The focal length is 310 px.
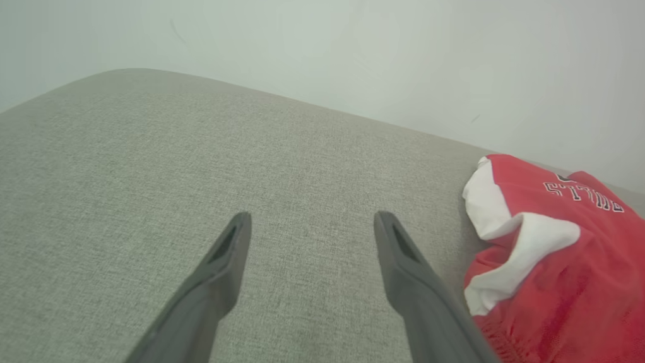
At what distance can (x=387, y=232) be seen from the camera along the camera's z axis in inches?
3.79

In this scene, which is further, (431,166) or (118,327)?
(431,166)

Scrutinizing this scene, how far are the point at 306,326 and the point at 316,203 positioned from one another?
10.0 centimetres

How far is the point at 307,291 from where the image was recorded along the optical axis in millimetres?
177

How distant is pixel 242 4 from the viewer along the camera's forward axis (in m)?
0.55

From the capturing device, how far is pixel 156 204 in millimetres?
206

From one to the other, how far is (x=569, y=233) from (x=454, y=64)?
1.628 ft

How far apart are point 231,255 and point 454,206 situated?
242mm

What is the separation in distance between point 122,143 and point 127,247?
0.12 metres

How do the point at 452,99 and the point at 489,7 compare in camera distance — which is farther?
the point at 452,99

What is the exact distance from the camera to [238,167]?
0.845 feet

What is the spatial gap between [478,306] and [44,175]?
0.31m

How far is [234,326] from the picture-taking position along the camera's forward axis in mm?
153

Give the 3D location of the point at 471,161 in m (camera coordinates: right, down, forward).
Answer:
(0.183, -0.024, 0.383)

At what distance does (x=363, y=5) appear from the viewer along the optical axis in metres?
0.54

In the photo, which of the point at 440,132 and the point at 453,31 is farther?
the point at 440,132

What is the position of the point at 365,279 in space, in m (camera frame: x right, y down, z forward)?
(0.028, 0.064, 0.193)

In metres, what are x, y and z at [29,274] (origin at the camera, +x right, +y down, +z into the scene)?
(-0.161, 0.050, 0.149)

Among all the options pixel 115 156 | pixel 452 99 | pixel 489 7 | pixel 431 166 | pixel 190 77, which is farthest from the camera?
pixel 452 99

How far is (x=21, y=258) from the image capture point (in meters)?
0.15

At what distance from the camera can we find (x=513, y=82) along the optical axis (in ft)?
1.90

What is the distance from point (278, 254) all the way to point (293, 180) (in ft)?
0.26

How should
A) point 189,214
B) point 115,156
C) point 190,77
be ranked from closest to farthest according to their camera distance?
point 189,214
point 115,156
point 190,77
